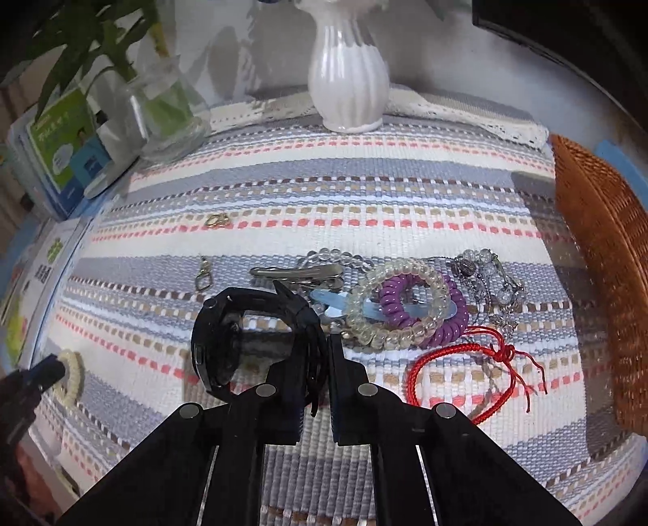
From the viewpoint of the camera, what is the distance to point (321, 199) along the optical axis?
200 mm

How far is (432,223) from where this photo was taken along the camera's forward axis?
173 millimetres

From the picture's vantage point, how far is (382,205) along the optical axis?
0.19m

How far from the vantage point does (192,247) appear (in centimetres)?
19.3

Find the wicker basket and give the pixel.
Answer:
(599, 251)

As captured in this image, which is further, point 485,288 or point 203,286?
point 203,286

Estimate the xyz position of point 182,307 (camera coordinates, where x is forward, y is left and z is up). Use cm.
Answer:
(16.2, 9.9, -2.2)

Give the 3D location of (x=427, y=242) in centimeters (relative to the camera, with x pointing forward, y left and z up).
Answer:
(16.4, -7.7, 2.4)

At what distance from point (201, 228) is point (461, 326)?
0.21 meters

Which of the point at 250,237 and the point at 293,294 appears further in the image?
the point at 250,237

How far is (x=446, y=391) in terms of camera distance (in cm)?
11.2

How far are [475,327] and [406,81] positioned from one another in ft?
1.24

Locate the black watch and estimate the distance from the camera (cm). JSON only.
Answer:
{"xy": [242, 336], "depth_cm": 14.3}

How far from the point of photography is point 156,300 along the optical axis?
0.17 metres

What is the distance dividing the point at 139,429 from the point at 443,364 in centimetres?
20.1

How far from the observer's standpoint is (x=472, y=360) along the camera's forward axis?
118 mm

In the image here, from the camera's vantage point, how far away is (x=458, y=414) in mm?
64

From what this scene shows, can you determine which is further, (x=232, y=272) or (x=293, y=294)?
(x=232, y=272)

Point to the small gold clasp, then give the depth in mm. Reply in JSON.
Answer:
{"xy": [217, 220], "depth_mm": 204}

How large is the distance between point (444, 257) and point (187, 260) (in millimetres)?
197
